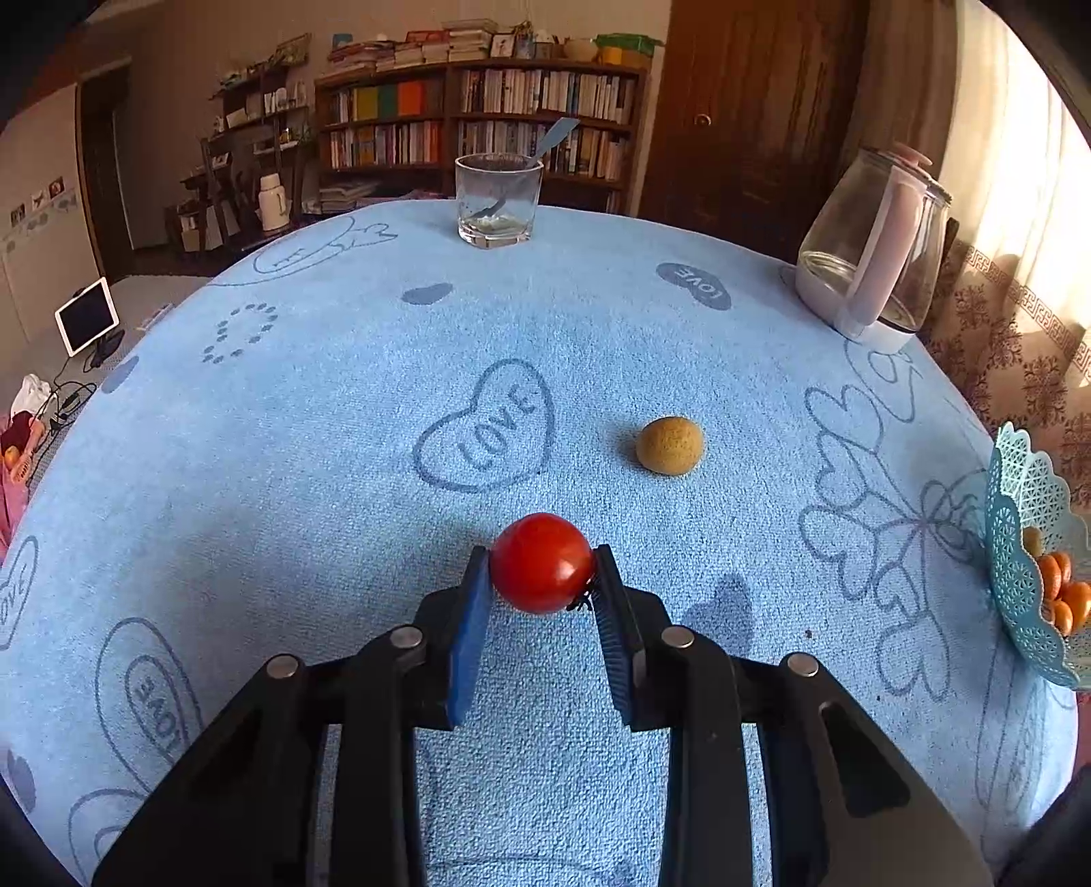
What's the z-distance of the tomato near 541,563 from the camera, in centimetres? approx. 10.6 centimetres
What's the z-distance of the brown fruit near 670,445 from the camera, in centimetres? approx. 16.5 centimetres
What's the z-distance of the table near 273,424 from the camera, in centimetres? approx. 17.1 centimetres
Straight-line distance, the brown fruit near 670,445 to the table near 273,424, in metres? approx. 0.181 metres
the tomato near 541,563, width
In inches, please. approx. 1.1 inches
